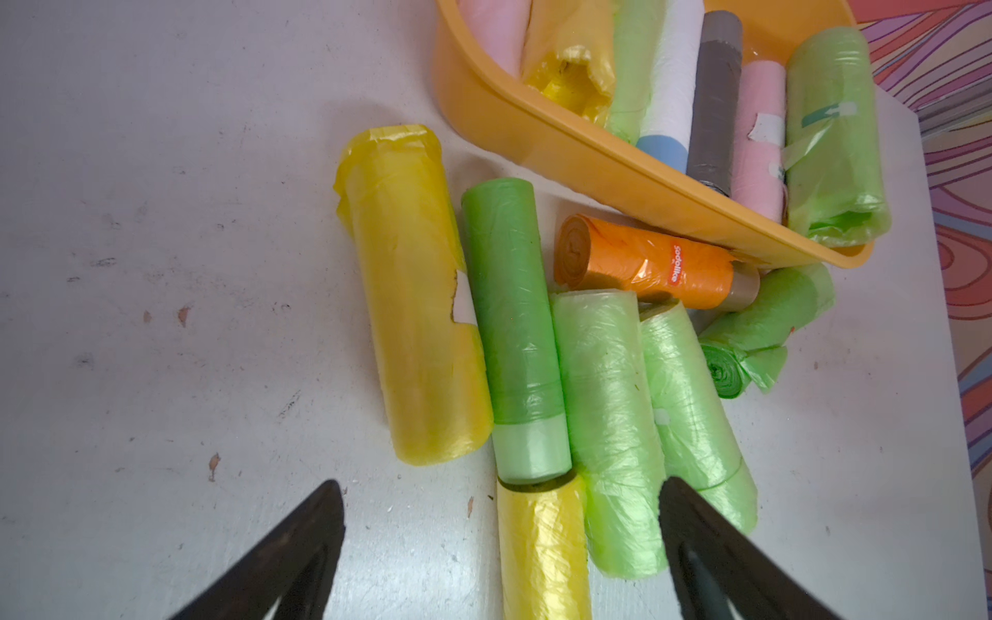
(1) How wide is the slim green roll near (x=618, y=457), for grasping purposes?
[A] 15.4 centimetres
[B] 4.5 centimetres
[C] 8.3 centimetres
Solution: B
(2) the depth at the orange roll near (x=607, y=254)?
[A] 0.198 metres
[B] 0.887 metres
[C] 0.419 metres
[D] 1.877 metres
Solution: A
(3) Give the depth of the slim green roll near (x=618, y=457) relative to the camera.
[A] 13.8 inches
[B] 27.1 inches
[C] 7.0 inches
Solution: C
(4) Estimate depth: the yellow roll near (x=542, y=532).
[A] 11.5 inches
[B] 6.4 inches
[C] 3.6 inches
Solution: B
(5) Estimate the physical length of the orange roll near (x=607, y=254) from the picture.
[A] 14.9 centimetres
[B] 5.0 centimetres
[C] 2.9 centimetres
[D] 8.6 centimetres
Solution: A
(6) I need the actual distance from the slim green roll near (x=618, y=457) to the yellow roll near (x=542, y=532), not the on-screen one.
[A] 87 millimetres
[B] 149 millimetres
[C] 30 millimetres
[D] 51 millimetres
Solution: D
